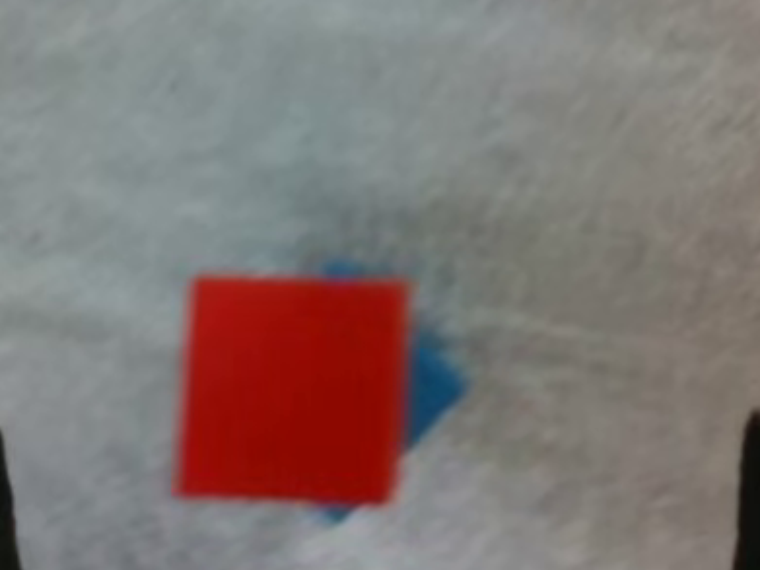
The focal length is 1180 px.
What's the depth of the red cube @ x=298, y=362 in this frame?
Around 21.3 cm.

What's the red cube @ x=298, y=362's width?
Around 4.0 cm.

